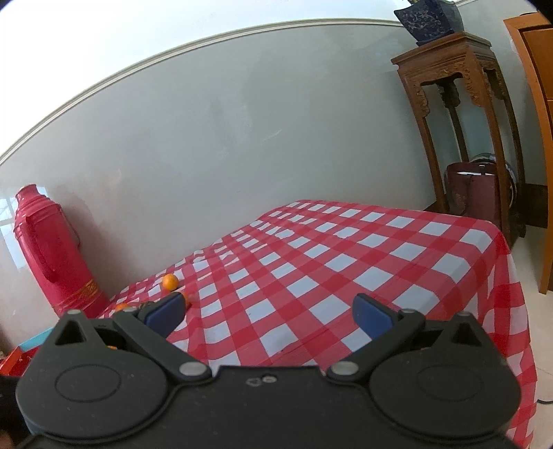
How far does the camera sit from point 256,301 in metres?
0.304

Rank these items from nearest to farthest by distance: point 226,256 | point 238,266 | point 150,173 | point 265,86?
point 238,266
point 226,256
point 150,173
point 265,86

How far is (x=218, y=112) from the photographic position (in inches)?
24.34

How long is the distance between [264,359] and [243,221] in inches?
19.94

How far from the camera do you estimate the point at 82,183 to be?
1.754 ft

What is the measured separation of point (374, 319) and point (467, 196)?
0.813 meters

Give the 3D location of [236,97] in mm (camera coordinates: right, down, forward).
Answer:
(-92, -373, 625)

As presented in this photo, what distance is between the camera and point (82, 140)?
51.4 cm

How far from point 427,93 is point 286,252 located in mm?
960

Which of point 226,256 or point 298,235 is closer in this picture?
point 298,235

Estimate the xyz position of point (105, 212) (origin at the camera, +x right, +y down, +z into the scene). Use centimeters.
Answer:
(-42.8, -5.7, 56.8)

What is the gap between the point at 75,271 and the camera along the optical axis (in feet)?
1.504

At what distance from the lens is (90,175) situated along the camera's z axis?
53.9cm

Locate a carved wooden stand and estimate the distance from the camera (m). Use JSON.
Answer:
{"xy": [457, 122], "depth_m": 0.775}

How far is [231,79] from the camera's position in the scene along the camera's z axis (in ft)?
2.007

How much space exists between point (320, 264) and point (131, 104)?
61.4 centimetres

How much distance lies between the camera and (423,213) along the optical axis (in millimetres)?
316

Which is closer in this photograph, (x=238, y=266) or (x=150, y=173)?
(x=238, y=266)
